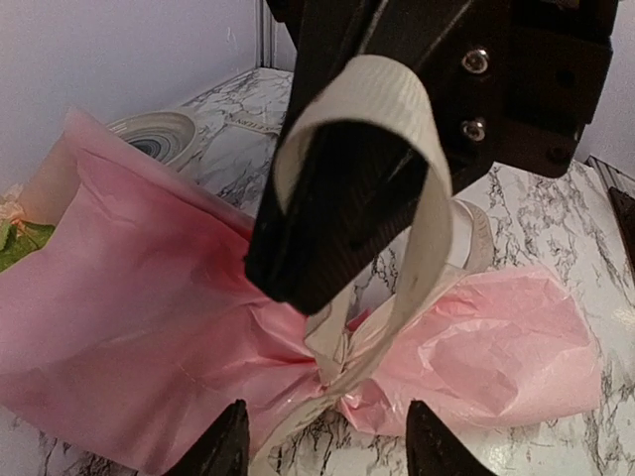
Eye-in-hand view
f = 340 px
Point [204, 370] is at a depth of 163 mm.
From the viewpoint of this photo, point [256, 15] is 592 mm away.
In terms of distance to the camera, between point [109, 170] and point [592, 146] the larger belongs to point [592, 146].
Comparing point [264, 428] with point [87, 14], the nearer to the camera is point [264, 428].
Point [286, 137] has a depth from the camera of 57 mm.
The distance separating point [264, 428] and point [109, 170] is roughly 168 mm.
Measured in 3D, the distance from point [256, 15] to point [87, 14] is 392 mm.
